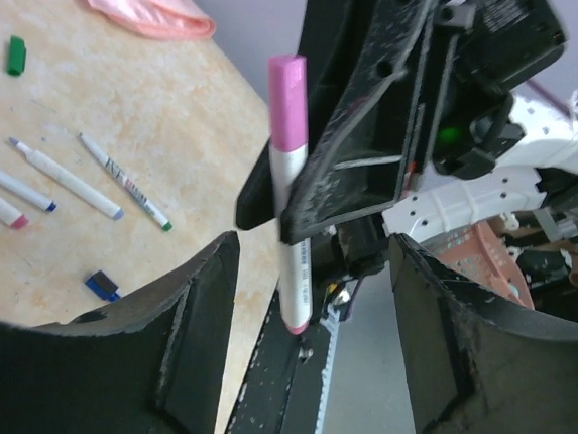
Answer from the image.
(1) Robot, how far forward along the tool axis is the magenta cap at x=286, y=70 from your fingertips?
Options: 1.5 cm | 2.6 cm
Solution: 2.6 cm
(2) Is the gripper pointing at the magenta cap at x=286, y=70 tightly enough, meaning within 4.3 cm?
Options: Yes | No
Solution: No
